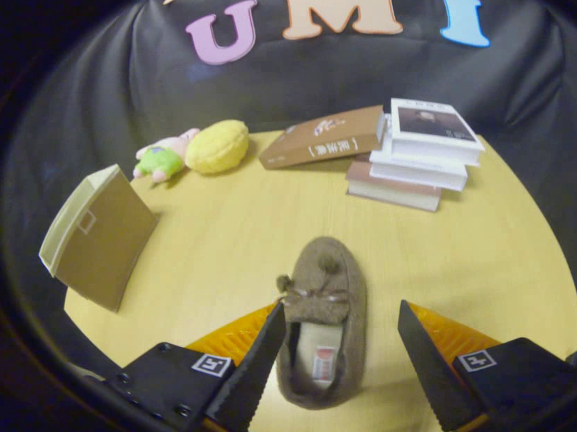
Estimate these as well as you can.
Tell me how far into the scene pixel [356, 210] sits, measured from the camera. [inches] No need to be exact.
around 14 in
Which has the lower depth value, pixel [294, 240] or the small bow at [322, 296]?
the small bow at [322, 296]
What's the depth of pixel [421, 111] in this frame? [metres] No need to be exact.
around 0.38 m
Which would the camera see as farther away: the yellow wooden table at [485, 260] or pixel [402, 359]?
the yellow wooden table at [485, 260]
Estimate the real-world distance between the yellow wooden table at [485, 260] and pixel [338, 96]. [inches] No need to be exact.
around 26 in
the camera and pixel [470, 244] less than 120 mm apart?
no
